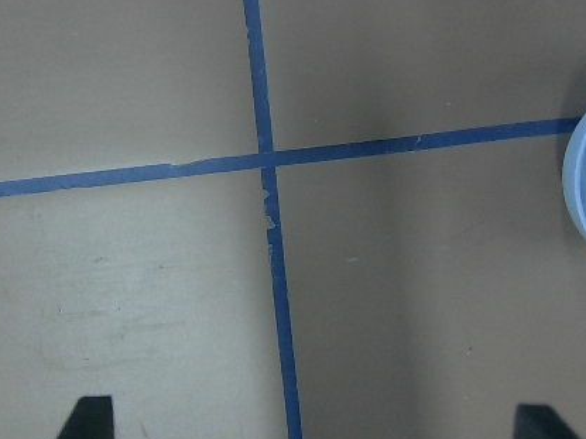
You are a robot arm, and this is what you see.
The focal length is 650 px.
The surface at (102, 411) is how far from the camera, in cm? 13.7 cm
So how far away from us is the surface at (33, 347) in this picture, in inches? 17.6 in
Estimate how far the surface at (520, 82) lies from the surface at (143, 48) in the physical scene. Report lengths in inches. 9.8 in
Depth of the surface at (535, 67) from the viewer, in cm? 44.1 cm
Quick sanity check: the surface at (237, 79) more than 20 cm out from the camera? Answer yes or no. Yes
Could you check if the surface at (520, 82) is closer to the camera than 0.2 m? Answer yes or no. No
